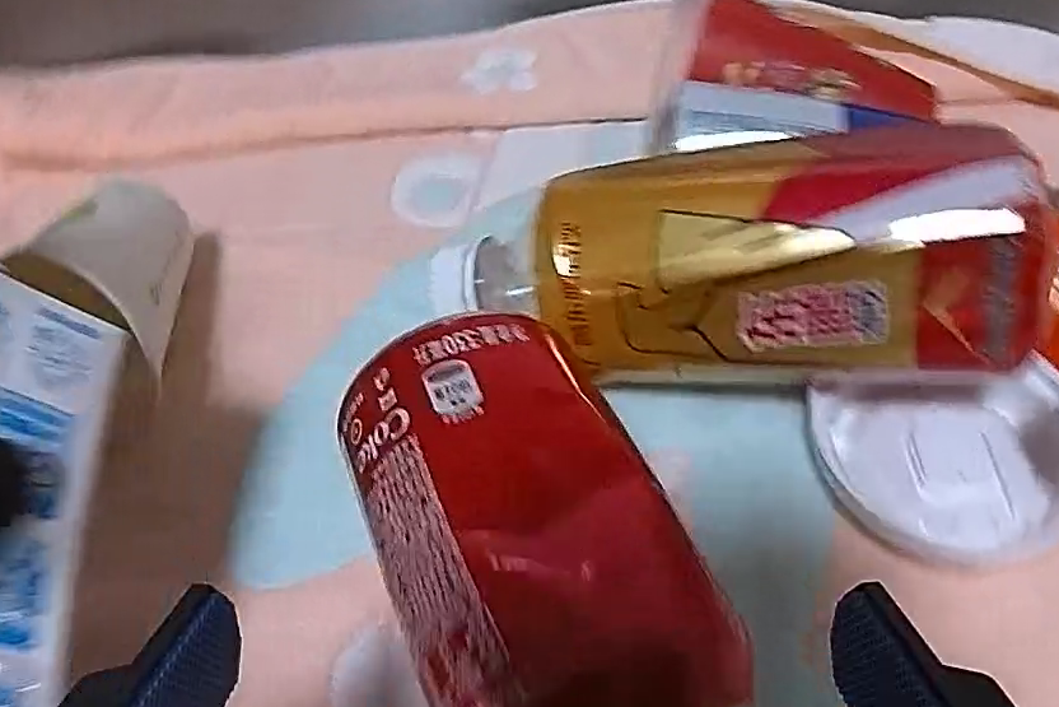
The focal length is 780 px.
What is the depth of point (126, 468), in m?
0.230
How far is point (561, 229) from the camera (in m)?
0.206
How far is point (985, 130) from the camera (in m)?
0.179
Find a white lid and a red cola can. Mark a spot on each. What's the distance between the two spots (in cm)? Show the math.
White lid: at (971, 474), depth: about 20.2 cm
Red cola can: at (582, 657), depth: about 12.3 cm
Difference across the image: about 12.3 cm
Depth difference = 20.2 - 12.3 = 7.9 cm
Distance = sqrt(difference across the image^2 + depth difference^2) = sqrt(12.3^2 + 7.9^2) = 14.6 cm
